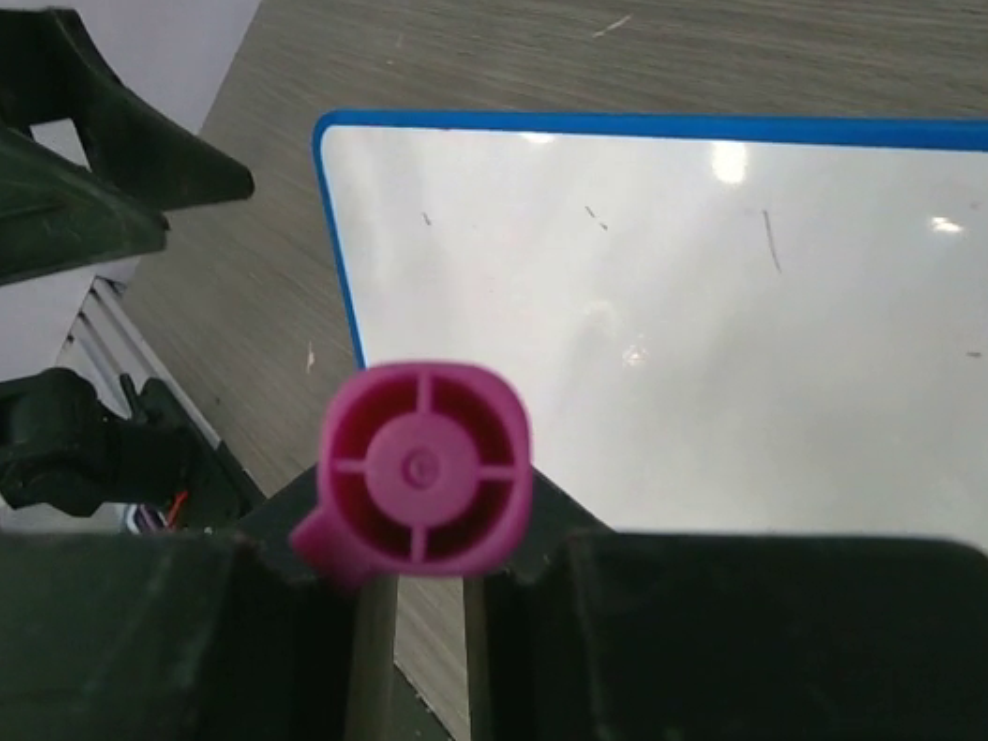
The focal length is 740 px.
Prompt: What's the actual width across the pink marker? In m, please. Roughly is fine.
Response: 0.02 m

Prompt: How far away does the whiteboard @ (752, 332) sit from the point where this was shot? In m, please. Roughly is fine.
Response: 0.21 m

